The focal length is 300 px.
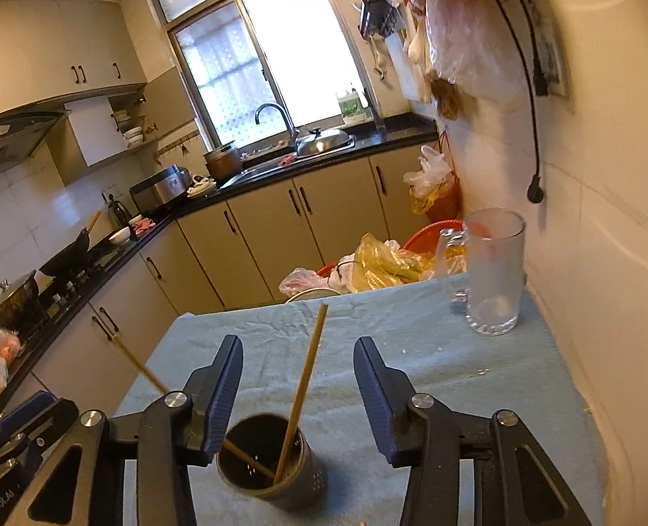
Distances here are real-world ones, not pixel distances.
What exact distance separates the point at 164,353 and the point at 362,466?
0.441m

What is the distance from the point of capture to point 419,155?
1.202 metres

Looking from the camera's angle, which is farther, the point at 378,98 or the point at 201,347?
the point at 378,98

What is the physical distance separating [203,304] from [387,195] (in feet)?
3.848

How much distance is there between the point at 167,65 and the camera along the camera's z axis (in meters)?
1.481

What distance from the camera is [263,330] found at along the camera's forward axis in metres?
0.501

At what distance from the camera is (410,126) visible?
1355mm

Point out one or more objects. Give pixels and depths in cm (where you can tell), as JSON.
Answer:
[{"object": "glass mug", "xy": [492, 271]}, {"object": "blue-grey cloth", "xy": [447, 390], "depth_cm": 30.5}, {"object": "dark metal utensil cup", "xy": [271, 462]}]

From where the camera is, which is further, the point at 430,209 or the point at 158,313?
the point at 158,313

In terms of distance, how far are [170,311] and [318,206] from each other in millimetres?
904

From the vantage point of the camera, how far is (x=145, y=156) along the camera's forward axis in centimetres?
182.3

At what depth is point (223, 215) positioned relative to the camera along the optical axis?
1459 mm

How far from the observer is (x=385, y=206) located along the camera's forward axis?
4.424ft

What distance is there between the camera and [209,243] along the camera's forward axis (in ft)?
5.108

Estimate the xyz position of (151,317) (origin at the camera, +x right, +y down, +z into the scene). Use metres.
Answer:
(-0.798, 0.258, 1.195)

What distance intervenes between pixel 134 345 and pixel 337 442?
1141mm

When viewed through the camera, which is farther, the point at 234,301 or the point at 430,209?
the point at 234,301

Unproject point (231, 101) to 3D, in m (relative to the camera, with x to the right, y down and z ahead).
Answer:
(-0.610, -1.118, 1.751)
